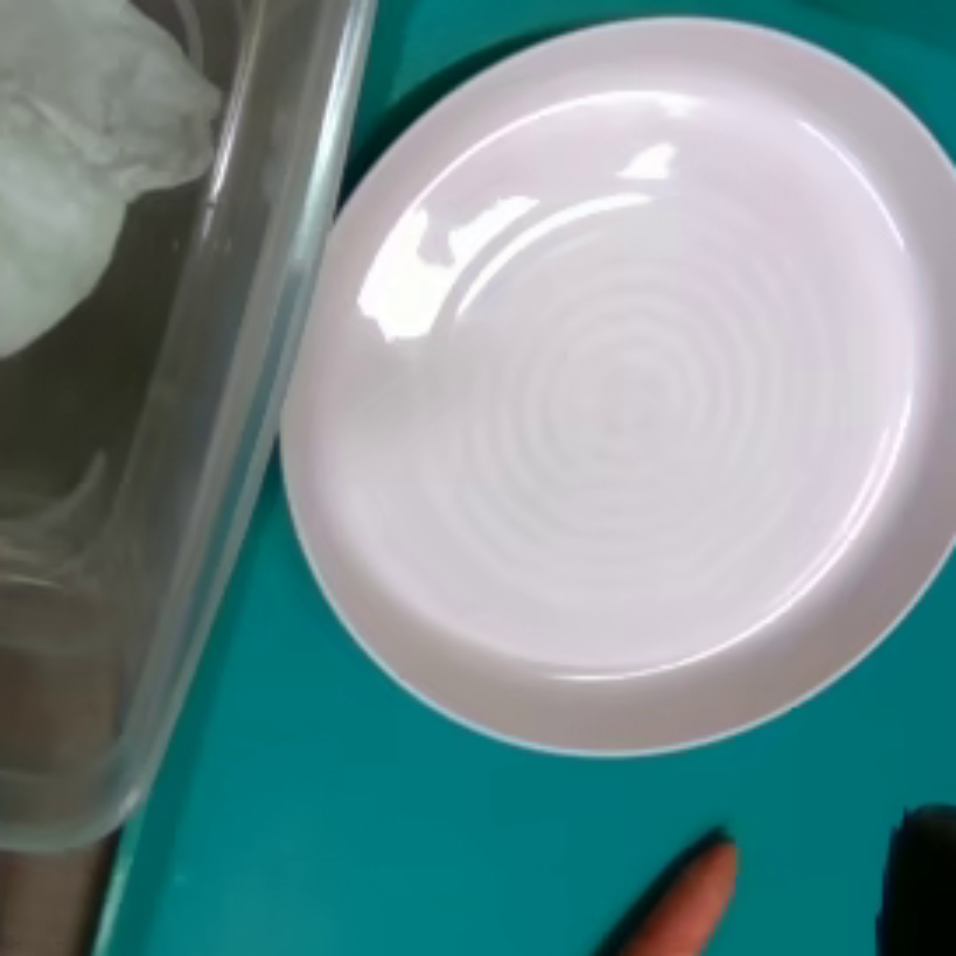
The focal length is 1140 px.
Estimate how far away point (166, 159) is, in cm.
23.9
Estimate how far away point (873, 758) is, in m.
0.338
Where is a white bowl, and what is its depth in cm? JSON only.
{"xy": [642, 407], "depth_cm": 29.9}
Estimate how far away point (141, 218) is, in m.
0.270
